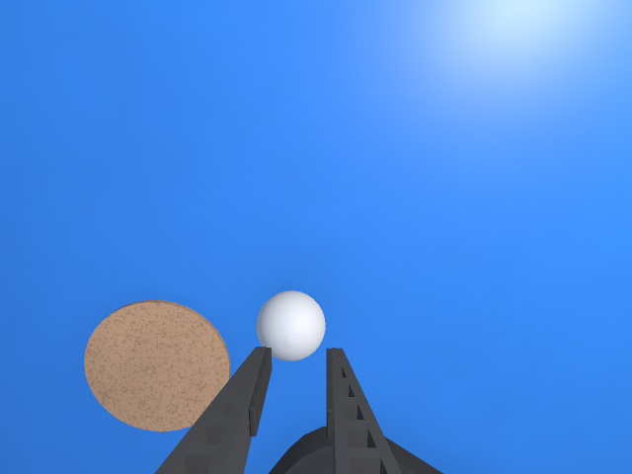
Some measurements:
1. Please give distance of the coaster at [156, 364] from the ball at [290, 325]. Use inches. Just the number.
4.0
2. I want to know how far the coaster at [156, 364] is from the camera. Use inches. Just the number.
9.9
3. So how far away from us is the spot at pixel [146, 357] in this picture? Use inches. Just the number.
9.9
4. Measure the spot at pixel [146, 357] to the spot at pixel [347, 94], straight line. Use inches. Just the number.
7.9
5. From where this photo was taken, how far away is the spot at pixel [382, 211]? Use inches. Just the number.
9.4
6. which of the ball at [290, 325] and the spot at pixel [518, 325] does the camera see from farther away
spot at pixel [518, 325]
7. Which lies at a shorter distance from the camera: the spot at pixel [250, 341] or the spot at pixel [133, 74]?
spot at pixel [133, 74]
